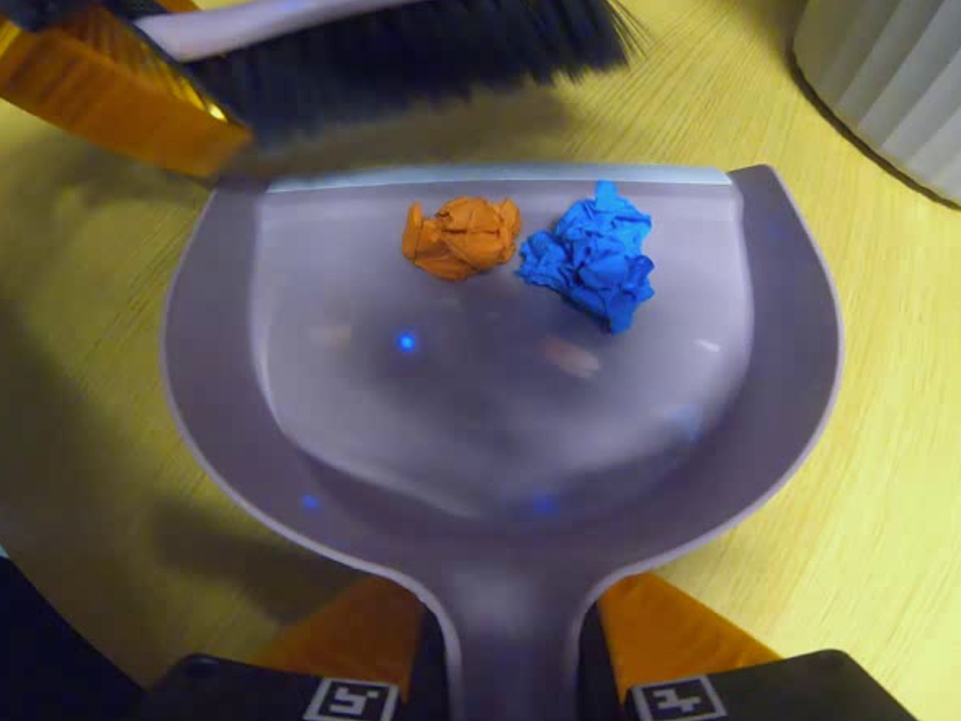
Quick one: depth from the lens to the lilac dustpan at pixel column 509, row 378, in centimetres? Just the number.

16.5

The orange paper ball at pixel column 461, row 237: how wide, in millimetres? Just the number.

38

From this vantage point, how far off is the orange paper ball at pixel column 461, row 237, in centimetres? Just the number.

16.4

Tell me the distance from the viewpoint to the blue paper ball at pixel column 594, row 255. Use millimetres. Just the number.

165

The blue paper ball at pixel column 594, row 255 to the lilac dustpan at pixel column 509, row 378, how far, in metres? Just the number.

0.051

